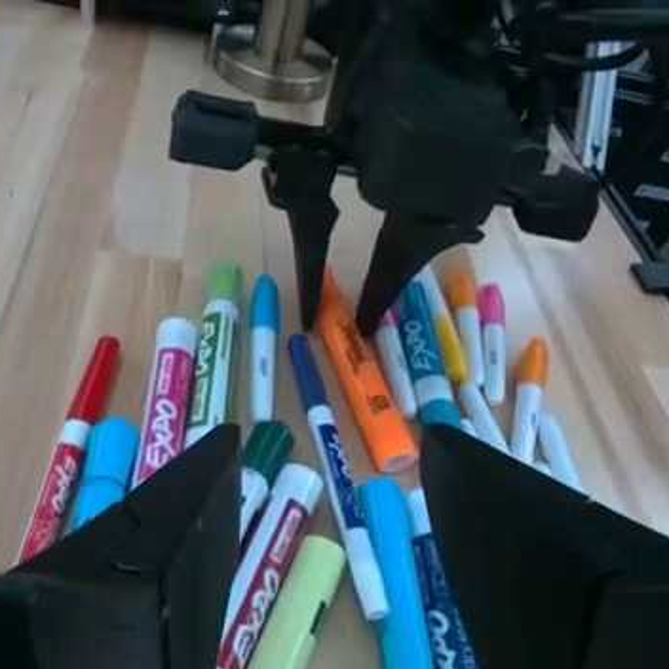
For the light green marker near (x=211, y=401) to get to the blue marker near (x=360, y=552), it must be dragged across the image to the right.
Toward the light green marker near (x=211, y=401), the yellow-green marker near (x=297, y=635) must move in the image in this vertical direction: up.
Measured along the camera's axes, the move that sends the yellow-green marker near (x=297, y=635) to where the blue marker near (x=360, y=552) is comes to 2.3cm right, 1.9cm up and 2.4cm forward.
